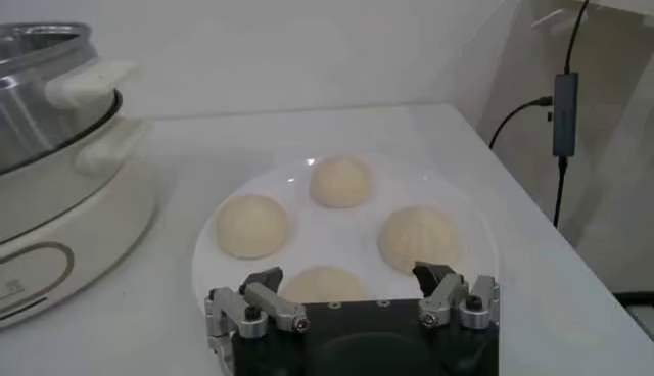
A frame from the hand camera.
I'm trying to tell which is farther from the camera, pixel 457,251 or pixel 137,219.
Pixel 137,219 is deeper.
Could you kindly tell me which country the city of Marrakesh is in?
Morocco.
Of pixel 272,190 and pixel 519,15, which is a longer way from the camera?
The farther one is pixel 519,15.
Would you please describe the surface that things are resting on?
They are on a plain white tabletop or counter against a wall.
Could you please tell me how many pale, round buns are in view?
Four buns.
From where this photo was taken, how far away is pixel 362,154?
0.543 m or so.
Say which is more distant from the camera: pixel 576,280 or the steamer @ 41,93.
I'd go with pixel 576,280.
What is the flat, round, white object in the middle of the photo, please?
It is a white plate.
